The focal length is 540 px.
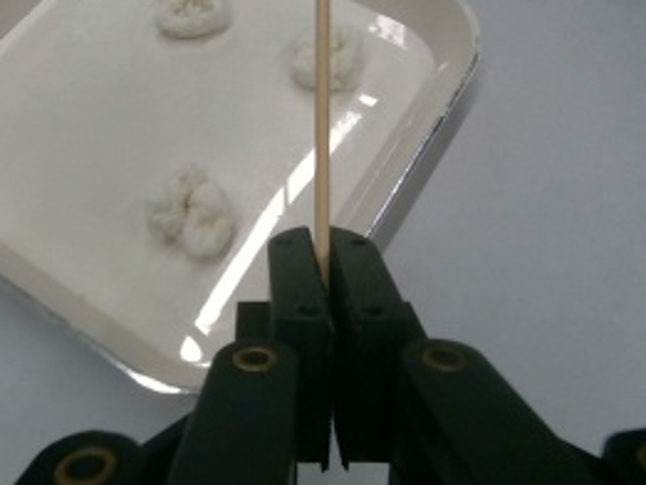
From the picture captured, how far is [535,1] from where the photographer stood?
20.0 centimetres

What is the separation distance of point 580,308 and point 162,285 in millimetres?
116

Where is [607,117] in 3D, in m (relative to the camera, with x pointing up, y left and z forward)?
(0.040, -0.090, 0.183)

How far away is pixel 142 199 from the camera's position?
155 mm

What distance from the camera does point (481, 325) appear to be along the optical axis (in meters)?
0.153

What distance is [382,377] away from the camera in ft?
0.246

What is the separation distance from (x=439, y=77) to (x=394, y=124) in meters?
0.022

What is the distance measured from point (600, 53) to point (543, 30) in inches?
0.78

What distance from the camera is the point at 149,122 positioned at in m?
0.165

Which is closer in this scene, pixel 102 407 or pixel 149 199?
pixel 102 407

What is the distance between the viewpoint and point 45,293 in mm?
136

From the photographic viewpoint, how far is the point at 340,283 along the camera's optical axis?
85 mm

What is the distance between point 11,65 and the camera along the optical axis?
0.168 metres

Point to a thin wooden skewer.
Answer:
[323, 95]

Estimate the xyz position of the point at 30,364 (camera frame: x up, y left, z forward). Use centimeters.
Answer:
(-3.3, 7.9, 13.6)

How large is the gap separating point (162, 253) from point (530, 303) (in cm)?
10.4

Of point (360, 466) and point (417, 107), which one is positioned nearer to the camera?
point (360, 466)

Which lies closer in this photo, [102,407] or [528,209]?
[102,407]
